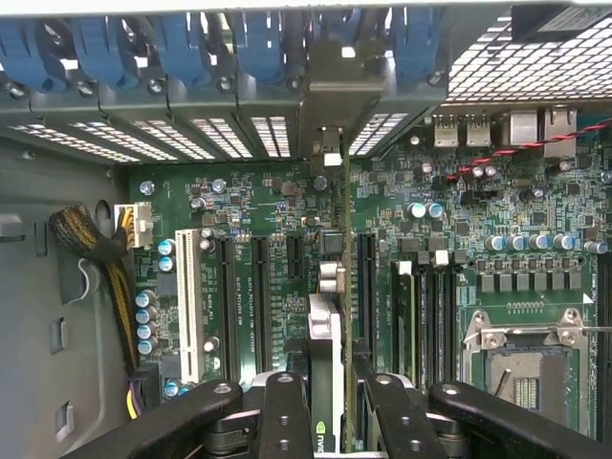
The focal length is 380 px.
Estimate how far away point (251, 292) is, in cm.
22.0
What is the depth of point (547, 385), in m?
0.224
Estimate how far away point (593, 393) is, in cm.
22.6
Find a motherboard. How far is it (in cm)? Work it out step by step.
Location: (474, 273)
Edge pixels: (135, 253), (598, 286)
Size in pixels = sqrt((598 - 135)**2 + (286 - 253)**2) = 464 px
Actual size ~ 27.6 cm
Depth = focal length * actual size / size in pixels = 380 * 27.6 / 464 = 22.6 cm
